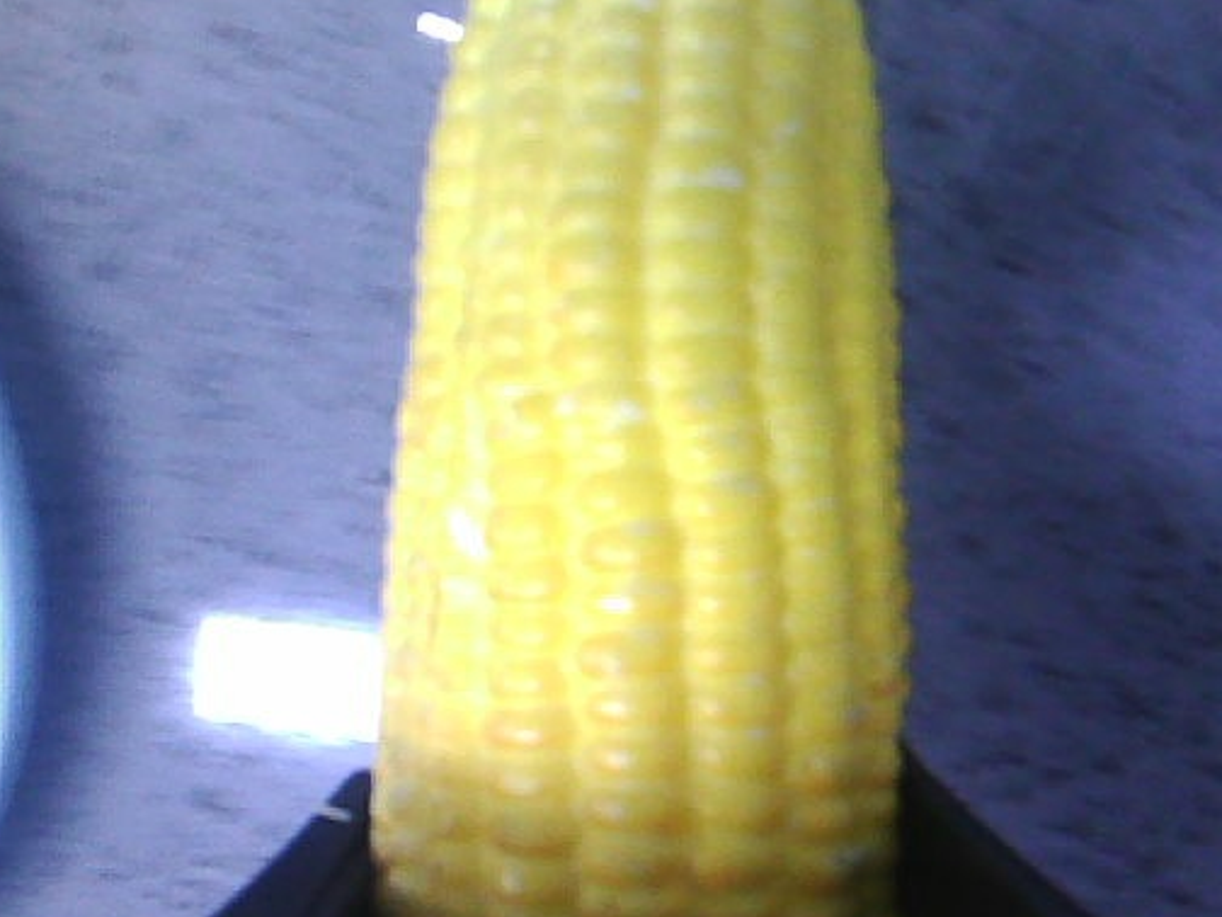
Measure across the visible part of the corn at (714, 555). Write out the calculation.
Real span ≈ 4.0 cm
Opposite edges: (389, 555), (900, 555)
Span in the image = 900 - 389 = 511 px
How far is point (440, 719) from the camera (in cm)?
8.5
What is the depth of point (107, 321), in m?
0.179
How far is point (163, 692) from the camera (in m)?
0.181
